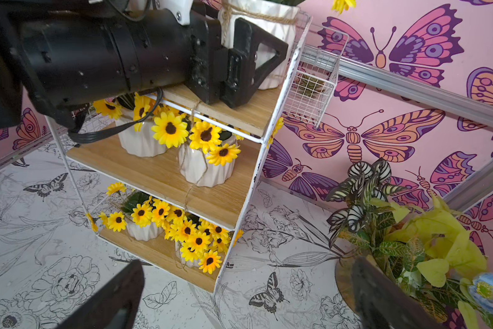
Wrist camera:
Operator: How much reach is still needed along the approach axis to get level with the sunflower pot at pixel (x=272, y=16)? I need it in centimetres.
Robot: 15.6
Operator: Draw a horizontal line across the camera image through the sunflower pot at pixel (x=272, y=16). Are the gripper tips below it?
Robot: Yes.
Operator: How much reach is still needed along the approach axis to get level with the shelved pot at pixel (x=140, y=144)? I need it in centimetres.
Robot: 24.5
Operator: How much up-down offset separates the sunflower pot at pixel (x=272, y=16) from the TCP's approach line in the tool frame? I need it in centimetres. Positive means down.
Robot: -10.4
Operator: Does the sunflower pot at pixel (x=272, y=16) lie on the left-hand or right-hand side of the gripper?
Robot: right
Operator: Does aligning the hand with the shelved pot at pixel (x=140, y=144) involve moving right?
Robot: No.
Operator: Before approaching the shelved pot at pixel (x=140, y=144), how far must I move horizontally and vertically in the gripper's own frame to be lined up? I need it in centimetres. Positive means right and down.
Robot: [-17.4, 5.5]
